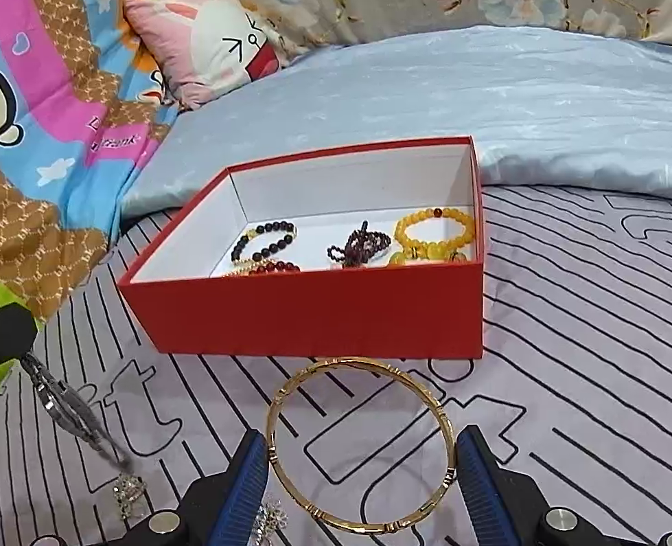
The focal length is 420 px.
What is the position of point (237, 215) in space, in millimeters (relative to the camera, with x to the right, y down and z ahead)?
(-97, -58, 412)

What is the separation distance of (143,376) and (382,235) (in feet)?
0.69

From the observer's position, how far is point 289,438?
0.694 feet

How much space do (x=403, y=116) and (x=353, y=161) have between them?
177 millimetres

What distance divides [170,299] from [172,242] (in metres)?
0.08

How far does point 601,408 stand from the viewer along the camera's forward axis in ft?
0.58

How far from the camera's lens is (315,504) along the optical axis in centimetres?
17.9

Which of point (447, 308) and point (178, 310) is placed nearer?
point (447, 308)

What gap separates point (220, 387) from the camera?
252 millimetres

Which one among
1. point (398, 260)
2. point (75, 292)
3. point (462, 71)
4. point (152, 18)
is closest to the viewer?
point (398, 260)

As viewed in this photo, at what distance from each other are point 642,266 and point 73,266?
59.5 centimetres

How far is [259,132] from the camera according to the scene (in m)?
0.57

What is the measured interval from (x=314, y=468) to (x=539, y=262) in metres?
0.20

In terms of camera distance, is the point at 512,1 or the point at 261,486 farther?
the point at 512,1

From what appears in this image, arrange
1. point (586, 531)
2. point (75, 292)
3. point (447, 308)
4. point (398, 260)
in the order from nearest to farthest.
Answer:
point (586, 531), point (447, 308), point (398, 260), point (75, 292)

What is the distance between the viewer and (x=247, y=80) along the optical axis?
3.206 feet

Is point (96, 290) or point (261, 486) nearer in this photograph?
point (261, 486)

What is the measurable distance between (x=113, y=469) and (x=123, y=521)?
39 mm

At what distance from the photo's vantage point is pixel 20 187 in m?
0.47

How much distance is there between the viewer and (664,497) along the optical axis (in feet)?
0.42

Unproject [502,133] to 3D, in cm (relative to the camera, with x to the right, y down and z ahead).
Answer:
(16.6, -14.7, 39.7)

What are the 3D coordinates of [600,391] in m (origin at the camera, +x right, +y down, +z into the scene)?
(0.138, 0.058, 0.185)

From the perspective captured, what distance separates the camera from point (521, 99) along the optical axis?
1.646ft
